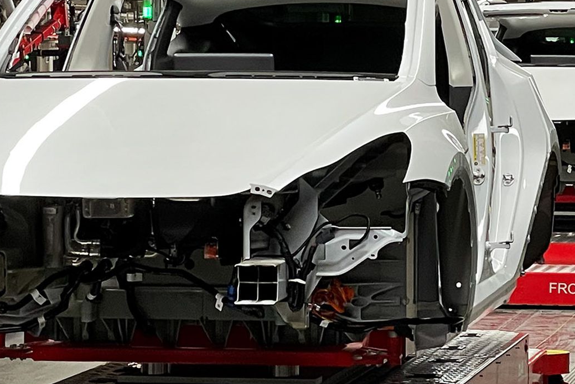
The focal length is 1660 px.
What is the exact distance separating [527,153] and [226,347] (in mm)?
1935

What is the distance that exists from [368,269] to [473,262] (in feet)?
1.15

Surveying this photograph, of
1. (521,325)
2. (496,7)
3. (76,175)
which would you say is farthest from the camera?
(496,7)

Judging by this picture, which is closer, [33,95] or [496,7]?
[33,95]

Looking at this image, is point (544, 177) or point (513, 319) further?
point (513, 319)

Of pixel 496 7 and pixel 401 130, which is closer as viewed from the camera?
pixel 401 130

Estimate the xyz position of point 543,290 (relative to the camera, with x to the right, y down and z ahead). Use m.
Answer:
(1.56, 0.60, 10.05)

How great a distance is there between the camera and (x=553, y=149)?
22.7 feet

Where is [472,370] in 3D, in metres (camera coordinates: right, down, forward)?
(0.68, 0.66, 6.06)

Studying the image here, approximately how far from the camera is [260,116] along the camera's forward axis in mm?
4746

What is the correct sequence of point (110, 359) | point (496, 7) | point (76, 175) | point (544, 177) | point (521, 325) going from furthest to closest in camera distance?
point (496, 7) > point (521, 325) > point (544, 177) > point (110, 359) > point (76, 175)

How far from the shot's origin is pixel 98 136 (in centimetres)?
471

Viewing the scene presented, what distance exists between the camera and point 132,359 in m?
5.26

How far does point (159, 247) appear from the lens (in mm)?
4741

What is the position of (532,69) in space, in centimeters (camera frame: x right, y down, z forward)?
(163, -81, 1095)

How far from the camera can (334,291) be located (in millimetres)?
4873

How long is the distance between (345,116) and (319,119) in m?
0.08

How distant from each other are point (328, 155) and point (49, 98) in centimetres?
101

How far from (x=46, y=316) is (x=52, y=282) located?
0.10 m

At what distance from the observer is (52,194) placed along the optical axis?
14.7ft

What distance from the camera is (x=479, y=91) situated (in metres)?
5.96

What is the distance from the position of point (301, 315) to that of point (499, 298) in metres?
1.66

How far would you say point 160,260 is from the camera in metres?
4.92
